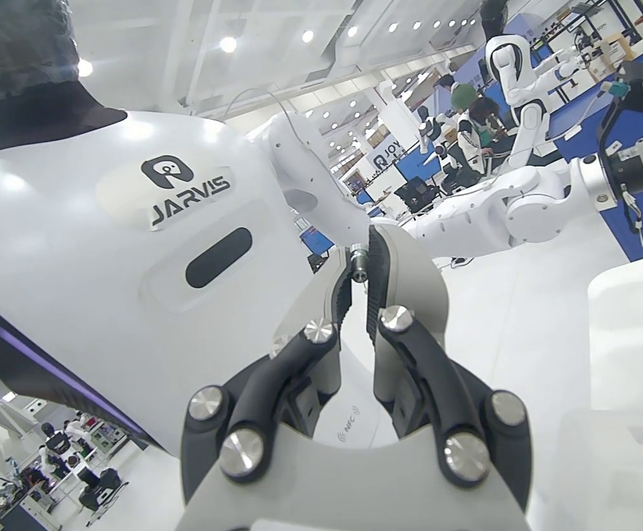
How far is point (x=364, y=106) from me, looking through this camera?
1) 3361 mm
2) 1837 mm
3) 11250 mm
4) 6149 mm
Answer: 4
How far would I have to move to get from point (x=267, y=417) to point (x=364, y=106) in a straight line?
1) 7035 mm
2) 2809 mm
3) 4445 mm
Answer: 1
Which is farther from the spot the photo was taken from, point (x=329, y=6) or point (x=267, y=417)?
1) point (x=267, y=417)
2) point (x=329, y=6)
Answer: 2
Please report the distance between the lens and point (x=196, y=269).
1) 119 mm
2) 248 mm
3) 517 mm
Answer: 2
